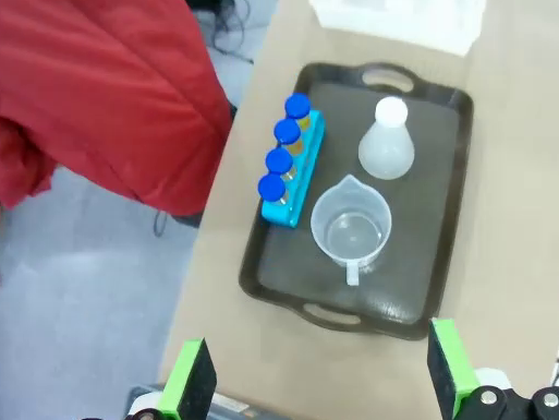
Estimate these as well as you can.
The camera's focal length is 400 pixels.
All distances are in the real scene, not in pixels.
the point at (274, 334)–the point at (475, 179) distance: 38.6 cm
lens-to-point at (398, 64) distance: 58.5 cm
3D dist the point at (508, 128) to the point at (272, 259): 43.7 cm
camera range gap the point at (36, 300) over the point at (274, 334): 117.2 cm
